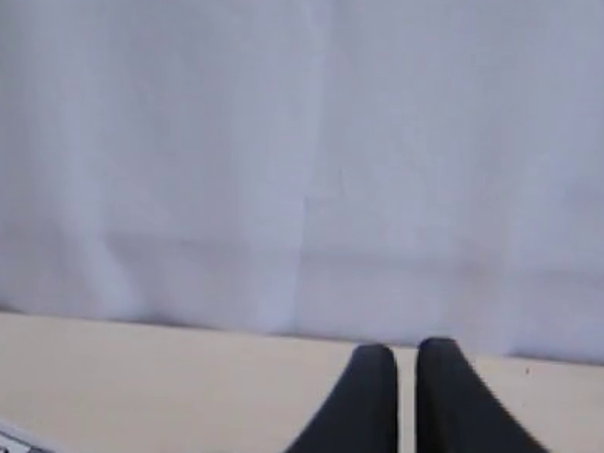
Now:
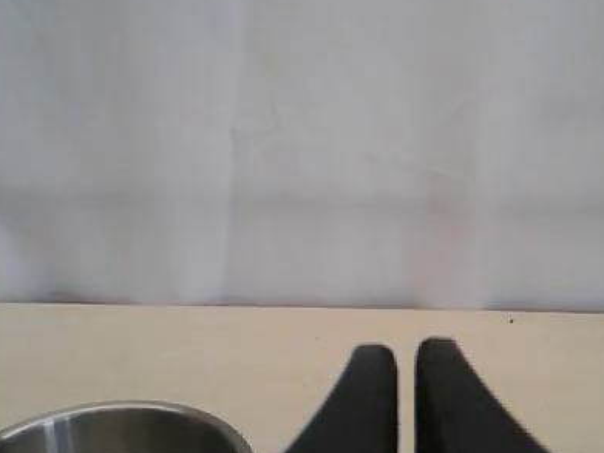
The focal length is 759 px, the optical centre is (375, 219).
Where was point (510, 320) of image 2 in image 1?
[526, 370]
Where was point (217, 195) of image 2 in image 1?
[289, 251]
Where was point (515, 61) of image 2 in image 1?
[548, 164]
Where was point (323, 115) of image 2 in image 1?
[382, 195]
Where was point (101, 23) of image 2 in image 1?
[202, 115]
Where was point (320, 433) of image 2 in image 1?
on the gripper
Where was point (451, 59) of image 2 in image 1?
[494, 159]
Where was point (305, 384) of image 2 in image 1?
hidden
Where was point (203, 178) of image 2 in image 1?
[279, 238]
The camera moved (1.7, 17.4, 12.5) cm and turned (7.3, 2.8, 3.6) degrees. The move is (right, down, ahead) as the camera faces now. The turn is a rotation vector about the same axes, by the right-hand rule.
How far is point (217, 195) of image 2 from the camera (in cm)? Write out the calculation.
Match in image 1: (289, 251)
Lens distortion: small
Corrected for the turn = (289, 251) rotated by (-7.3, -2.8, -3.6) degrees = (255, 356)
Shift in y = 356 - 195 = 161 px
Pixels from centre = 356 - 219 = 137 px
Depth = (focal length · move down - pixels from centre · move ahead) / shift = (759 · 17.4 - 137 · 12.5) / 161 = (13206.6 - 1712.5) / 161 = 11494.1 / 161 = 71.4 cm
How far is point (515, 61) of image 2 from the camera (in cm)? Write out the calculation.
Match in image 1: (548, 164)
Lens distortion: small
Corrected for the turn = (548, 164) rotated by (-7.3, -2.8, -3.6) degrees = (508, 251)
Shift in y = 251 - 61 = 190 px
Pixels from centre = 251 - 219 = 32 px
Depth = (focal length · move down - pixels from centre · move ahead) / shift = (759 · 17.4 - 32 · 12.5) / 190 = (13206.6 - 400) / 190 = 12806.6 / 190 = 67.4 cm
